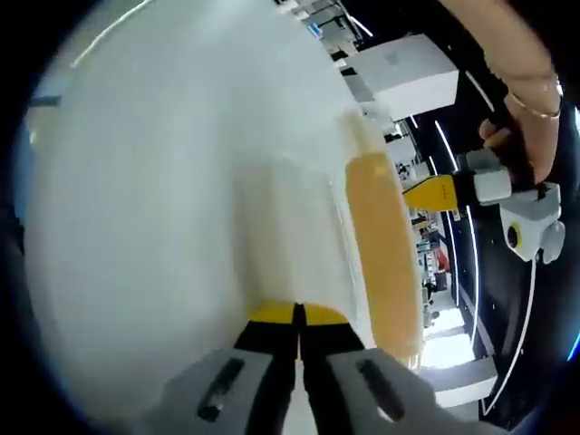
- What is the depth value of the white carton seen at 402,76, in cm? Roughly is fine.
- I'd say 195 cm.
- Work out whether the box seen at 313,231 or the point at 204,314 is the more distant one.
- The box seen at 313,231.
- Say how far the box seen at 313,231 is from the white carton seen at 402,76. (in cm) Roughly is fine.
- It comes to 320 cm.
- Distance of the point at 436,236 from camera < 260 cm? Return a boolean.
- False
